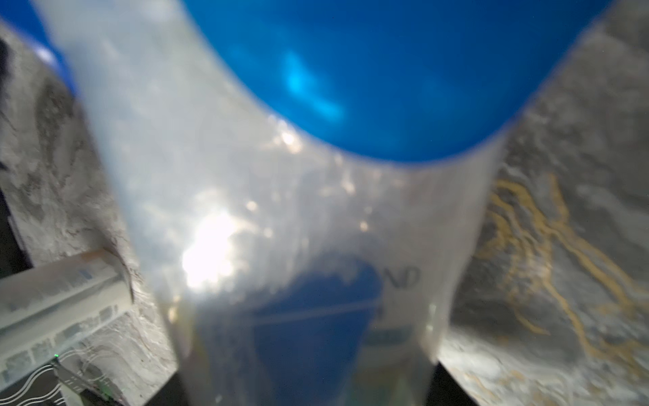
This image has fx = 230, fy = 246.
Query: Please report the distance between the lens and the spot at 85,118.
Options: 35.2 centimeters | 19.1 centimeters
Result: 19.1 centimeters
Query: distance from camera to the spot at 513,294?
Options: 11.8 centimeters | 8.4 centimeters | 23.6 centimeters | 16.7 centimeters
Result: 8.4 centimeters
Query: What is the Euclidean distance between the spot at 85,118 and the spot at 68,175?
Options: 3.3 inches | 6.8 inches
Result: 3.3 inches
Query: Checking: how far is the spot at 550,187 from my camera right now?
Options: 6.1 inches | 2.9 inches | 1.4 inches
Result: 2.9 inches
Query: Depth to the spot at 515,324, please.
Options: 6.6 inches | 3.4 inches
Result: 3.4 inches
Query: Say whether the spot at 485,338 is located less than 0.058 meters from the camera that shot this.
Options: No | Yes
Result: No
